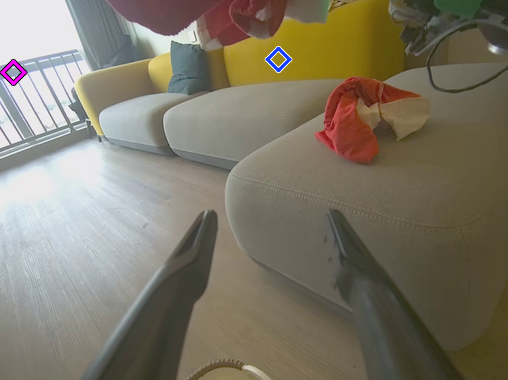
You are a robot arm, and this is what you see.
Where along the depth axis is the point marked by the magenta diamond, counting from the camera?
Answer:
8.5 feet
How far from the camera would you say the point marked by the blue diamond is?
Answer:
4.7 feet
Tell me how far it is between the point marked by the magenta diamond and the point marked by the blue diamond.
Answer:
8.6 feet
